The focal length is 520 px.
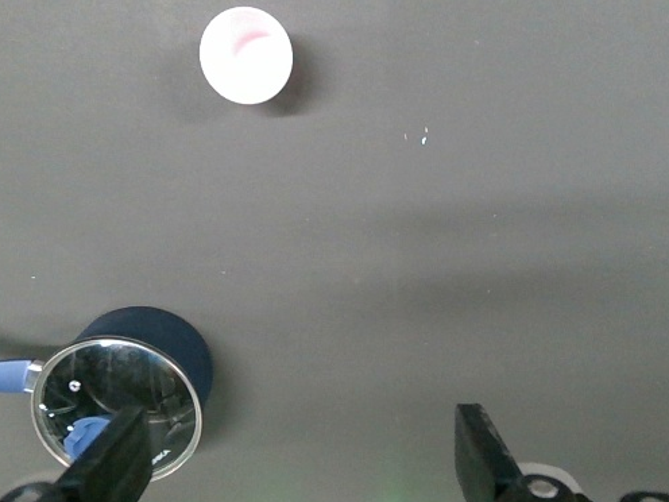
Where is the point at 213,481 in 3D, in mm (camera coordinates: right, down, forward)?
(-151, 288, 657)

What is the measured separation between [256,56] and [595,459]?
613 mm

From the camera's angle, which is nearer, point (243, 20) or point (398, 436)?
point (243, 20)

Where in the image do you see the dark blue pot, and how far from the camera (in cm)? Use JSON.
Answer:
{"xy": [132, 385], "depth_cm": 53.6}

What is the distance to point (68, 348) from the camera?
51.3 cm

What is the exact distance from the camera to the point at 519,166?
53.5cm

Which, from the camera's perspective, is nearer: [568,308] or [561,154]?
[561,154]

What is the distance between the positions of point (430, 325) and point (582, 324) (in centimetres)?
17.2

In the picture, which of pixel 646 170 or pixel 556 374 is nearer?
pixel 646 170

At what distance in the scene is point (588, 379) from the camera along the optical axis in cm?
61.2

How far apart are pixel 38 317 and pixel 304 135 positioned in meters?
0.363

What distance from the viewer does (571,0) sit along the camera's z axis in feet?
1.592

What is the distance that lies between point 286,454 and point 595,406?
14.84 inches

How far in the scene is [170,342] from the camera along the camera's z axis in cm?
55.1

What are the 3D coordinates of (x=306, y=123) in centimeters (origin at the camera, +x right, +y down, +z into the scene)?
(-2.8, -12.8, 52.3)

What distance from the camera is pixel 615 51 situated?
499 millimetres

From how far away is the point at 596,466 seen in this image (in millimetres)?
650

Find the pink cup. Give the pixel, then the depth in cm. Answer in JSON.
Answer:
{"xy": [246, 54], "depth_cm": 46.7}

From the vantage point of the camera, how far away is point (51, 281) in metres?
0.573
